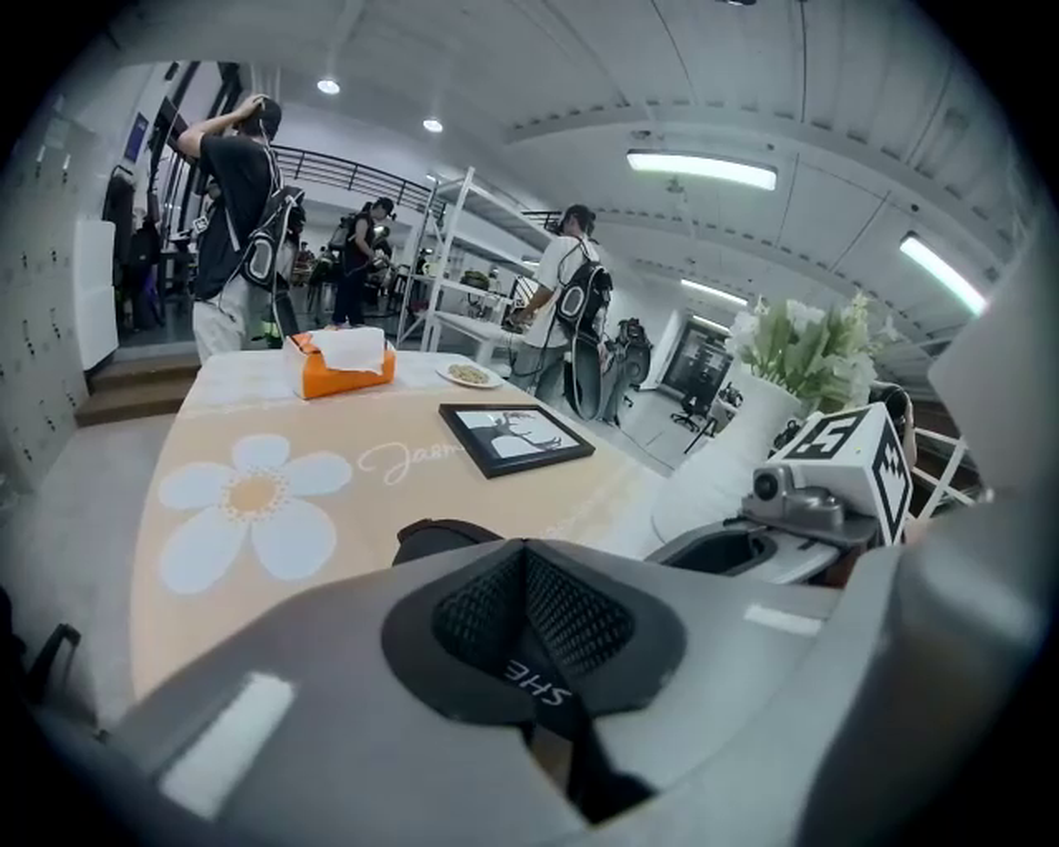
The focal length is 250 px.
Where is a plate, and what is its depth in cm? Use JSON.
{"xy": [442, 369], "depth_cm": 52.7}
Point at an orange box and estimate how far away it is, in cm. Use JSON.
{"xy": [310, 378], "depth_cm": 26.3}
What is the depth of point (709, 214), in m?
2.044
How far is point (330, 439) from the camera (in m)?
0.233
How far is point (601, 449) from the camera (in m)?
0.423
